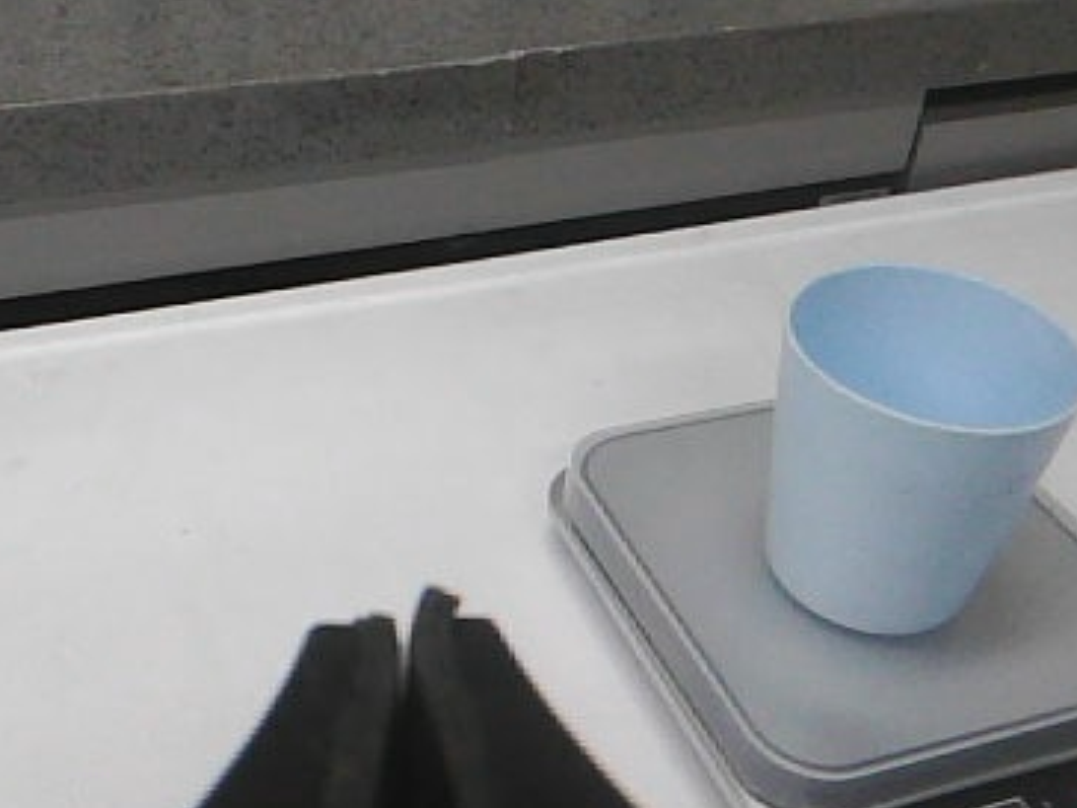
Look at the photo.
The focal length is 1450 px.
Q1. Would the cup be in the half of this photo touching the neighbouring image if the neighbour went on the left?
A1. no

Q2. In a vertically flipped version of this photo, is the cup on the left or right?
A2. right

